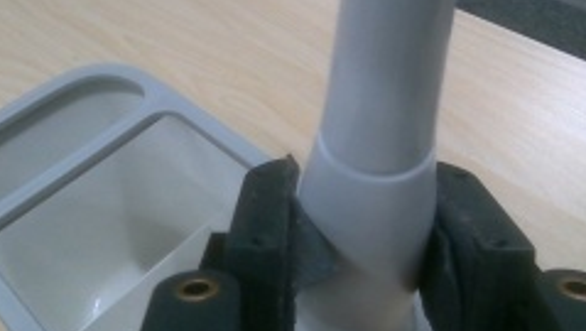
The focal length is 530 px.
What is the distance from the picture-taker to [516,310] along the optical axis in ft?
0.244

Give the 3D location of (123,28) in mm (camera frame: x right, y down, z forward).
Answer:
(-122, -99, 388)

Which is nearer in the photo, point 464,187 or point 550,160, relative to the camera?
point 464,187

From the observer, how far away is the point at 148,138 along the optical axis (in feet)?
0.580

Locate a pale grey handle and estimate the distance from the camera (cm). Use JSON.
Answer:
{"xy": [388, 30], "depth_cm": 7.2}

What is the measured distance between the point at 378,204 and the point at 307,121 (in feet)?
0.794

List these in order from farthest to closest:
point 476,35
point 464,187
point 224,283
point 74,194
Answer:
point 476,35 → point 74,194 → point 464,187 → point 224,283

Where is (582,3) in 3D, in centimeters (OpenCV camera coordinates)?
(80.7, -45.1, 145.9)

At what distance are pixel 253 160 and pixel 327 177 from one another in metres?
0.073

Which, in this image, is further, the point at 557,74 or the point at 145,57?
the point at 145,57

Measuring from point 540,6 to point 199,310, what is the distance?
163.2 centimetres

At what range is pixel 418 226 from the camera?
0.287 ft

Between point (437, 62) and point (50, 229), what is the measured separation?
0.133 meters

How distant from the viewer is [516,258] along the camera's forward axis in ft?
0.239

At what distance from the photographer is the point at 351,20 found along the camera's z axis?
0.242ft

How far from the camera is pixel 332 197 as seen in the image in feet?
0.281

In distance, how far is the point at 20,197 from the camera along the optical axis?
153 mm

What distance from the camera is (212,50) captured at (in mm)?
368
